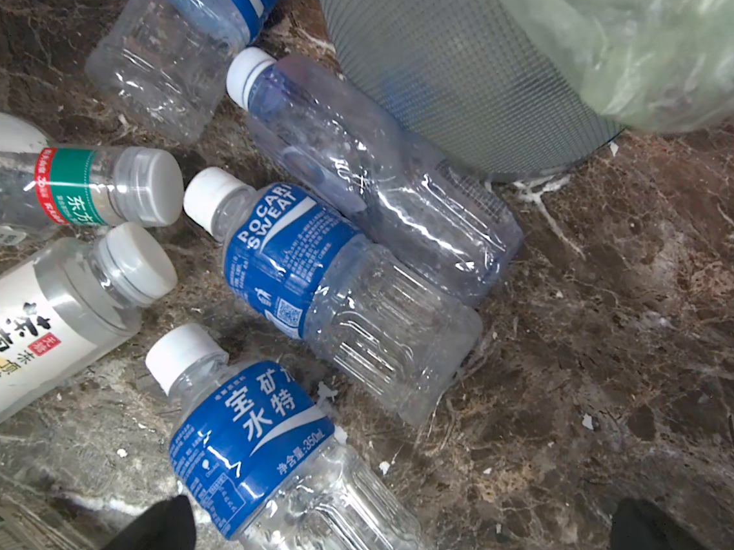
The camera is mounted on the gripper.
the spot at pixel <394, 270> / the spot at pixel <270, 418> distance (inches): 3.2
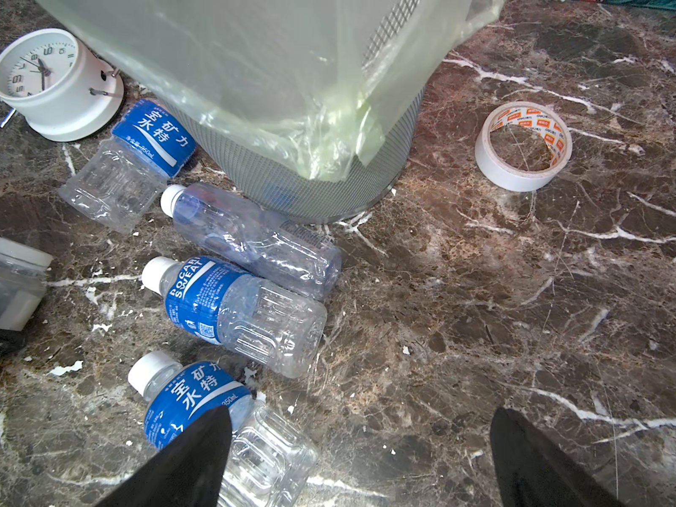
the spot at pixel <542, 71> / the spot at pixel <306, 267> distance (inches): 14.7
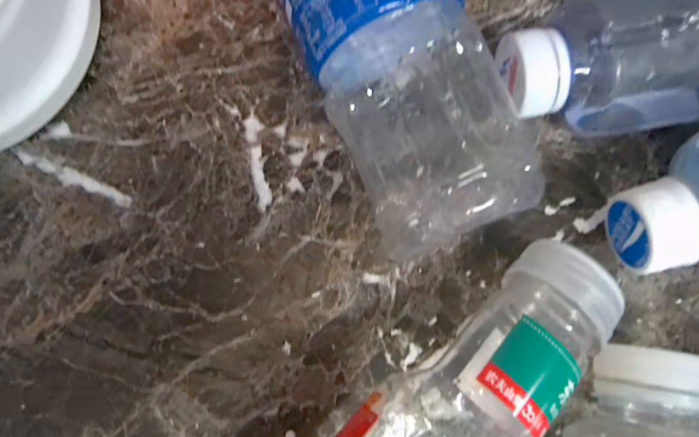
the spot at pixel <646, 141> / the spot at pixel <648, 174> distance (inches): 0.6
